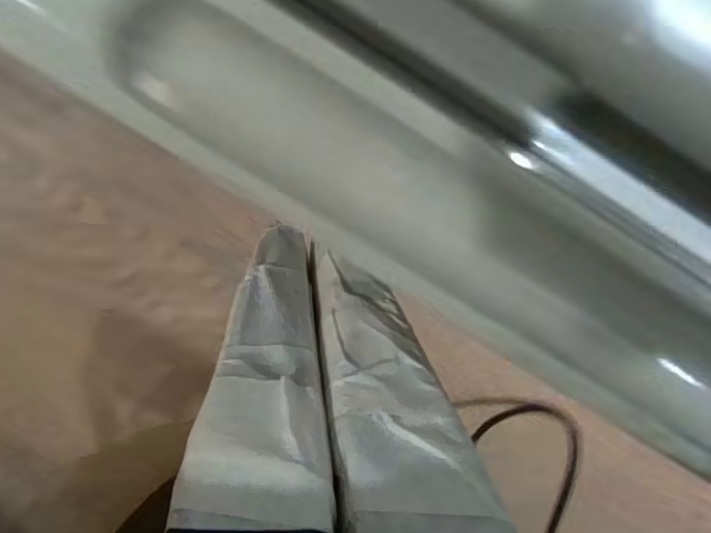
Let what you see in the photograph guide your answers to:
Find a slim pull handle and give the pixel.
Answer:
(308, 132)

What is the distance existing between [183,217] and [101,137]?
0.397 feet

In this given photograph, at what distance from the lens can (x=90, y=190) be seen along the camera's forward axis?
0.705m

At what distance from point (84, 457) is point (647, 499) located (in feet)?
2.201

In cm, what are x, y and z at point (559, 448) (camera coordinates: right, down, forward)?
(22.6, 20.7, 80.7)

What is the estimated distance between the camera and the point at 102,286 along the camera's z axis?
29.10 inches

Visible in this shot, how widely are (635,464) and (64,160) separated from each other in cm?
71.8

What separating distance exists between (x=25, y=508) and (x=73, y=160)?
476mm

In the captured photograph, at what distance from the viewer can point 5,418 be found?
0.792 metres

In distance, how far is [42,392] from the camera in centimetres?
78.2

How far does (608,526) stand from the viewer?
0.840 meters

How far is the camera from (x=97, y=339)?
760 mm

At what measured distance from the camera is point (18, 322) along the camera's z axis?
2.467 feet

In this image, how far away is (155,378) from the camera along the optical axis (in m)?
0.778

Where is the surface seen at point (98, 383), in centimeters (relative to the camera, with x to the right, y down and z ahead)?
(-31.1, 14.2, 77.9)
